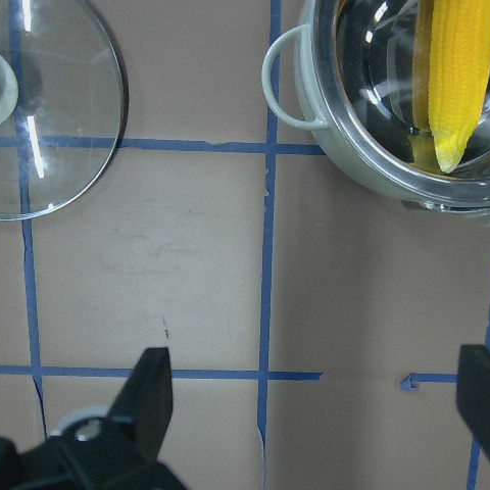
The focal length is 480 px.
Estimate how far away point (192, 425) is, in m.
0.51
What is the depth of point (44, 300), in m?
0.48
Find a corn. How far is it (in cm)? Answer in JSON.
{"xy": [464, 25], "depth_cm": 35.8}
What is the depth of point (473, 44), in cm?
36.0
